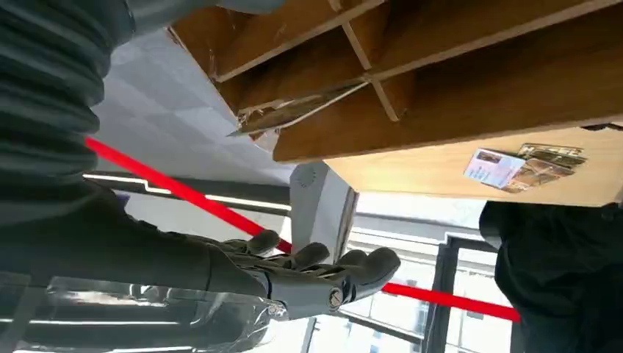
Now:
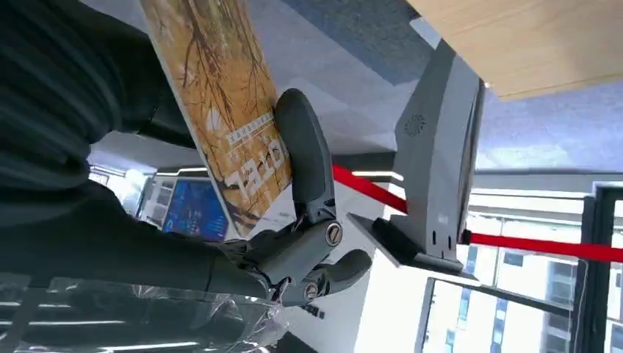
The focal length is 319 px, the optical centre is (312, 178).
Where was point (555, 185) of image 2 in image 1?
[420, 231]
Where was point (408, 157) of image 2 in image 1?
[298, 203]
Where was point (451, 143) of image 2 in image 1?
[335, 195]
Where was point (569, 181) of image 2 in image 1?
[430, 228]
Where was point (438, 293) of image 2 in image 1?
[320, 323]
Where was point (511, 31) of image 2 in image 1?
[355, 156]
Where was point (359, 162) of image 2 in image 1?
[260, 192]
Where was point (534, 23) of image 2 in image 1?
[367, 155]
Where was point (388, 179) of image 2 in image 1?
[283, 212]
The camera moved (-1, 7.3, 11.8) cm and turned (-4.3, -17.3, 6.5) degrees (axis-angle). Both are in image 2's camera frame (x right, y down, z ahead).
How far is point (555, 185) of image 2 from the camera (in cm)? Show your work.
Same point in image 1: (420, 231)
Lens distortion: small
Corrected for the turn = (420, 231) rotated by (4.3, 17.3, -6.5) degrees = (547, 193)
Shift in x = 547 - 555 = -8 px, too small to triangulate
Depth by eye ≈ 275.1 cm
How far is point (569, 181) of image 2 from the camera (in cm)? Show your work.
Same point in image 1: (430, 228)
Lens distortion: small
Corrected for the turn = (430, 228) rotated by (4.3, 17.3, -6.5) degrees = (561, 188)
Shift in x = 561 - 569 = -8 px, too small to triangulate
Depth by eye ≈ 269.0 cm
